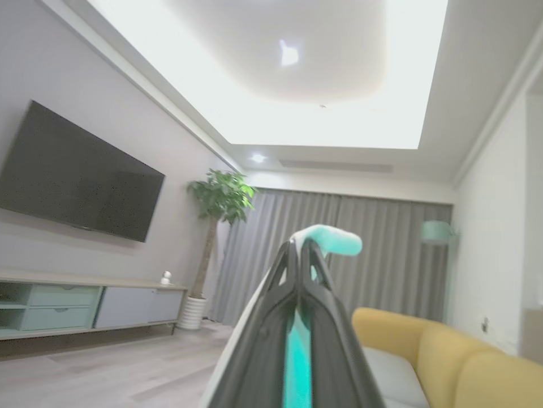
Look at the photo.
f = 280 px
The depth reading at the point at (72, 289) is 6.4 feet.
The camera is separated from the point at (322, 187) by 12.6 feet.
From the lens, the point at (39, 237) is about 6.7 feet away.
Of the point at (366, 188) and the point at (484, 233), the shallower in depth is the point at (484, 233).
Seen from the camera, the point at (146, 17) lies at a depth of 7.1 feet.
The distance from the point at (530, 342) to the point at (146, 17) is 10.0 feet.
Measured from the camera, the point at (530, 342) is 3.6 feet away.
